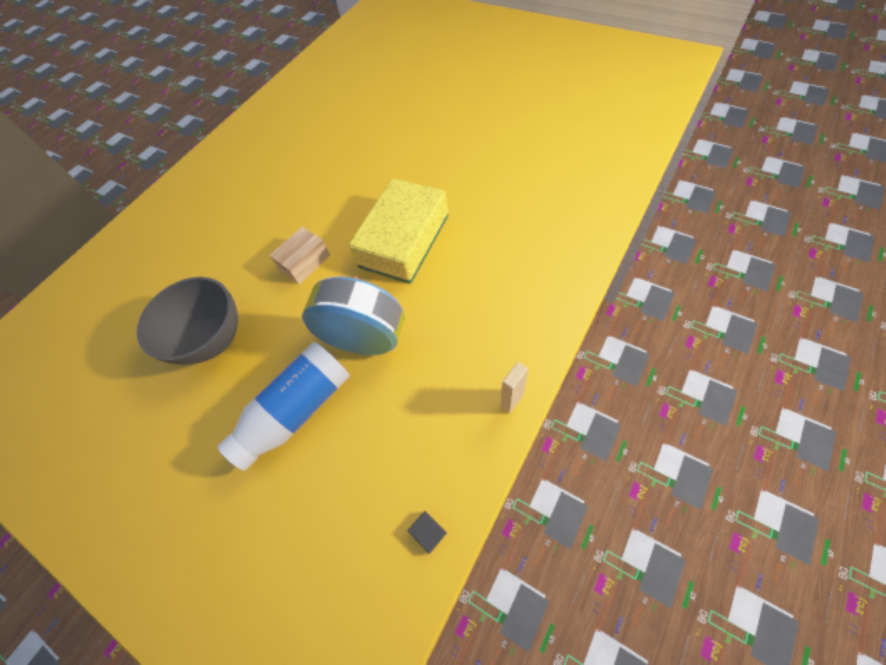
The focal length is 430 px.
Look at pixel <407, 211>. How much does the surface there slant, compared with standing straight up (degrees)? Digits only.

90

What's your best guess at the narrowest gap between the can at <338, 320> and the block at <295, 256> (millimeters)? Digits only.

65

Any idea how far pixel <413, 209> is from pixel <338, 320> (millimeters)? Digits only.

157

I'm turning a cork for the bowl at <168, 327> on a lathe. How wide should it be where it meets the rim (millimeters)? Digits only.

83

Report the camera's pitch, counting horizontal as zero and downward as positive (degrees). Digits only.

61

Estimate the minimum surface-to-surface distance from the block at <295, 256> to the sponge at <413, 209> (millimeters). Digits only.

38

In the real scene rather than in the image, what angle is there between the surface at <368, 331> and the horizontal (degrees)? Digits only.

90

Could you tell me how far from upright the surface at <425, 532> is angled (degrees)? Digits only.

90

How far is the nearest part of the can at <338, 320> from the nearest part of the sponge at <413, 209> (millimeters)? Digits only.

52

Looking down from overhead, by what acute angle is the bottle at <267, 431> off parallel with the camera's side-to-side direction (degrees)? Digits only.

49

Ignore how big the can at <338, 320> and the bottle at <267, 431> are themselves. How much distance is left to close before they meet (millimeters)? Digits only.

6

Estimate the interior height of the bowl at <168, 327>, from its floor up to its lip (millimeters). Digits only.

41

